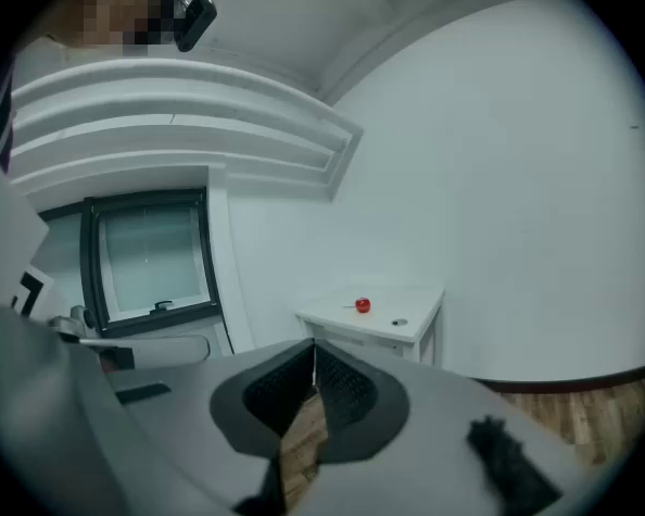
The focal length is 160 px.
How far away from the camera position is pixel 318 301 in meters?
1.190

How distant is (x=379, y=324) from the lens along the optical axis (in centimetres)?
69.2

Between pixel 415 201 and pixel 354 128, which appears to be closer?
pixel 415 201

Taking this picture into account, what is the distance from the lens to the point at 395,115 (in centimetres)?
88.3

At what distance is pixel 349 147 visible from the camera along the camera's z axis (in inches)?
47.70

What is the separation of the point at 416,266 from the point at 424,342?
0.492 meters

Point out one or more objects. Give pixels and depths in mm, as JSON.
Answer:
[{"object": "apple", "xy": [363, 304], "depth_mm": 856}]

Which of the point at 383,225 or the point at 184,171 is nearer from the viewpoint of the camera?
the point at 184,171

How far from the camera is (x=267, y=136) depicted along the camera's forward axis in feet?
3.237

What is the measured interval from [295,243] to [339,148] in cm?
90.7

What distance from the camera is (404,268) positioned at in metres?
1.069

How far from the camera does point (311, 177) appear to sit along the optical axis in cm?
134.9

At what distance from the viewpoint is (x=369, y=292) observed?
45.56 inches

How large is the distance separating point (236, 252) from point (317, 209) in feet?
2.472

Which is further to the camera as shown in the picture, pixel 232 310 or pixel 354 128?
pixel 354 128

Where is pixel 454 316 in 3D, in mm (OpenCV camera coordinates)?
(827, 366, 843)

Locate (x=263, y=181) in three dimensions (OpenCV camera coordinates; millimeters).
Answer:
(-418, -542, 1061)

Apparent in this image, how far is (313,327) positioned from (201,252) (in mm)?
962
